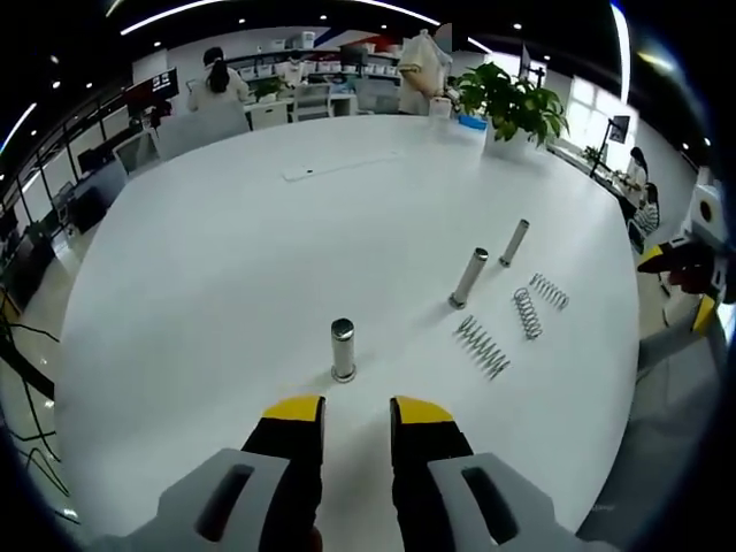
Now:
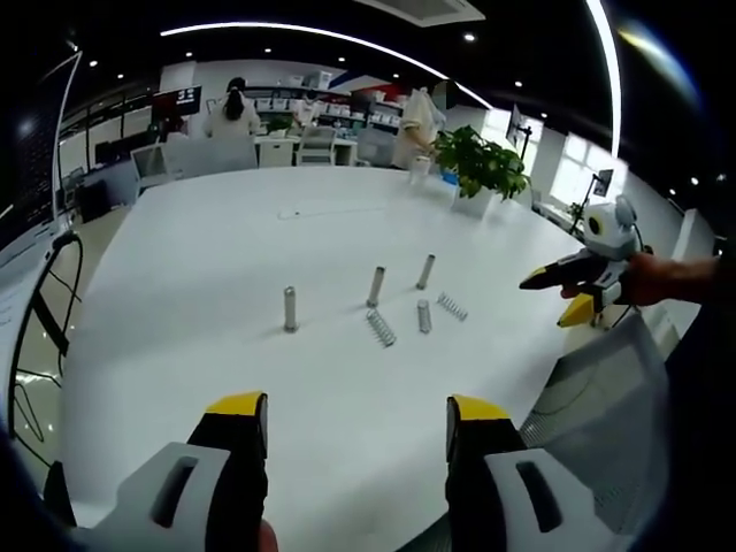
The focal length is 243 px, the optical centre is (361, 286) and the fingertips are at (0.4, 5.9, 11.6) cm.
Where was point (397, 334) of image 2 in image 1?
[502, 349]
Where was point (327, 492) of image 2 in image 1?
out of view
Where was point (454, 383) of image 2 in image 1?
[586, 403]
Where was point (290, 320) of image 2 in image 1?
[342, 365]
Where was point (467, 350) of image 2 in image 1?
[581, 354]
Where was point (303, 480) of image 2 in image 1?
out of view
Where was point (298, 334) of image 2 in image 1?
[358, 380]
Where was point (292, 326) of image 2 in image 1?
[347, 372]
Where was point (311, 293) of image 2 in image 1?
[362, 294]
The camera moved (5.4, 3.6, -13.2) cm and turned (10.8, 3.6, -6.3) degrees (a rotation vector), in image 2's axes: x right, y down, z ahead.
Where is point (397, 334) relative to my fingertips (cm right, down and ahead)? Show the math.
Same point in image 1: (502, 349)
Lens distortion: too large to triangulate
Estimated depth ≈ 29.7 cm
Right of the camera = (x − centre x) × depth / focal length = (397 − 361) × 29.7 / 243 = 4.4 cm
Down from the camera = (y − centre y) × depth / focal length = (334 − 286) × 29.7 / 243 = 5.9 cm
Offset = (right, down, depth) − fingertips = (4.4, 5.9, 29.7) − (0.4, 5.9, 11.6) = (4.0, 0.0, 18.1) cm
Between the fingers? no
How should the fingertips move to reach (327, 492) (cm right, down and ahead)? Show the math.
Same point in image 1: out of view, so can't triangulate
Estimated depth ≈ 14.1 cm
Right of the camera ≈ -2.8 cm
Down from the camera ≈ 16.5 cm
Offset = (right, down, depth) − fingertips = (-2.8, 16.5, 14.1) − (0.4, 5.9, 11.6) = (-3.2, 10.6, 2.5) cm
Between the fingers? no
